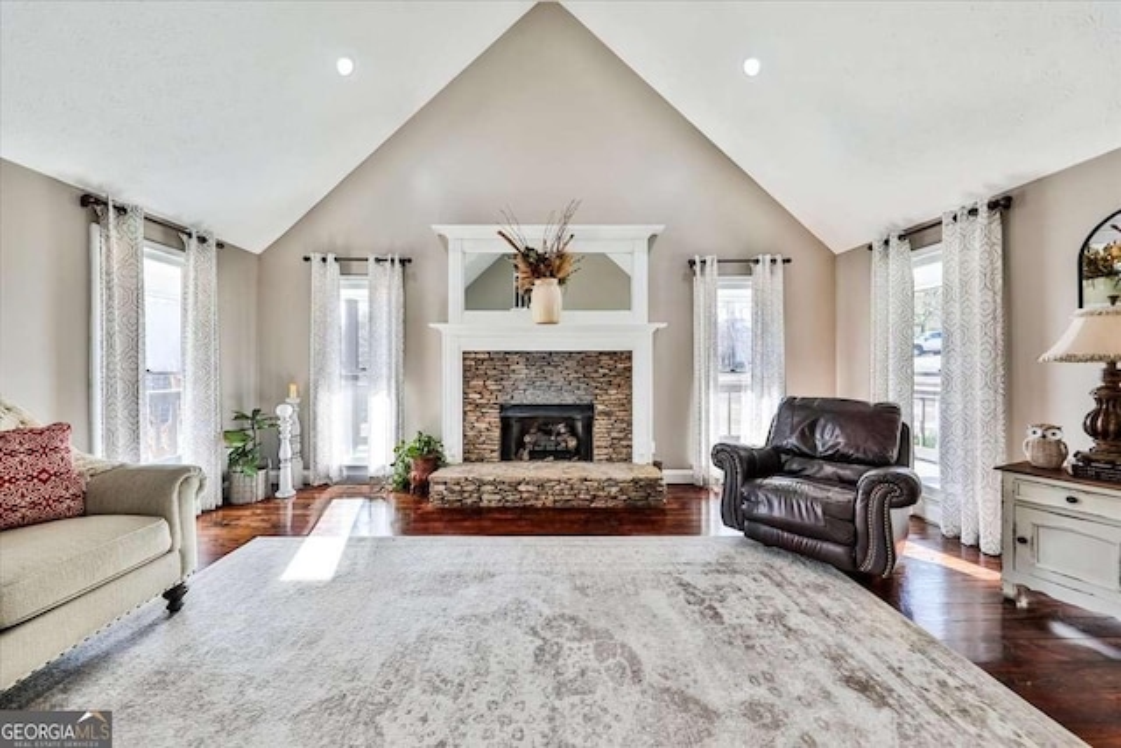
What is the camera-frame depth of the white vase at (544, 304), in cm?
416.0
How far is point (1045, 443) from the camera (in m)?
2.54
